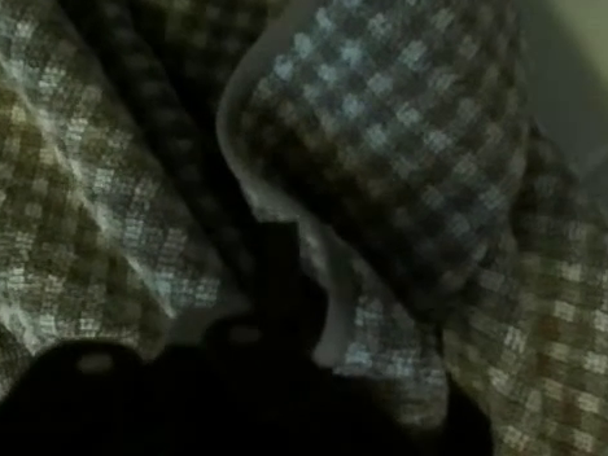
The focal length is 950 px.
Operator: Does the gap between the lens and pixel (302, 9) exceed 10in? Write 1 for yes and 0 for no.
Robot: 0
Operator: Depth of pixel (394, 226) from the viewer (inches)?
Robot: Somewhere near 7.6in.
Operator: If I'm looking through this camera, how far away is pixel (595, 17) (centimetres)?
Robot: That's 34.2cm.
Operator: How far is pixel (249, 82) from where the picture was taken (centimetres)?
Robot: Roughly 19.2cm.
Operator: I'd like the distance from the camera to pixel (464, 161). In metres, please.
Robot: It's about 0.186m away.
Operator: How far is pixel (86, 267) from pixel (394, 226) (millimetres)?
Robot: It's about 69mm.
